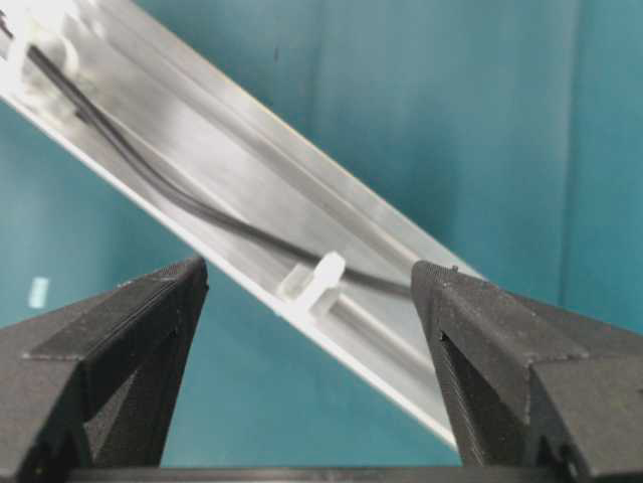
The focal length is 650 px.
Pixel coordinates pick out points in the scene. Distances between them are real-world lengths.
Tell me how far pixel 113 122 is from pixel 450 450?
0.194m

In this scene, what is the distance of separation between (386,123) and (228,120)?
74 millimetres

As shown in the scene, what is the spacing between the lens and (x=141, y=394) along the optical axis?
0.121m

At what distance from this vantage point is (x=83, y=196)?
0.275 meters

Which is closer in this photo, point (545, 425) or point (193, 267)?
point (545, 425)

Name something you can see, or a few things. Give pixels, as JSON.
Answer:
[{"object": "ring", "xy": [316, 277]}]

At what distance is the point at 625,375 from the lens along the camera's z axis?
0.268 ft

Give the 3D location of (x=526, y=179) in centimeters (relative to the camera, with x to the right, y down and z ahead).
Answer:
(9.5, -3.2, 29.6)

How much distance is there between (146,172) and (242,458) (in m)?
0.123

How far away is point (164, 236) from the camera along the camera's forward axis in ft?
0.906

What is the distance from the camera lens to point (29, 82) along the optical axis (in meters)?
0.240

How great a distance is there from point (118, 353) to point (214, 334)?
0.182m

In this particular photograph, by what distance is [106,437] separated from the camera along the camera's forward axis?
4.23 inches

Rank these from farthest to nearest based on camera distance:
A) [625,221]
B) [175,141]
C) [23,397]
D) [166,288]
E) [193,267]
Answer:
1. [625,221]
2. [175,141]
3. [193,267]
4. [166,288]
5. [23,397]

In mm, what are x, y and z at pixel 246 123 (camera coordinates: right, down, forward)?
(-28, -51, 260)

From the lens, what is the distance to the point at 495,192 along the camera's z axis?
0.294m

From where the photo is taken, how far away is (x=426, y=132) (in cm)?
29.3

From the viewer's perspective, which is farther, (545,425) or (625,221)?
(625,221)
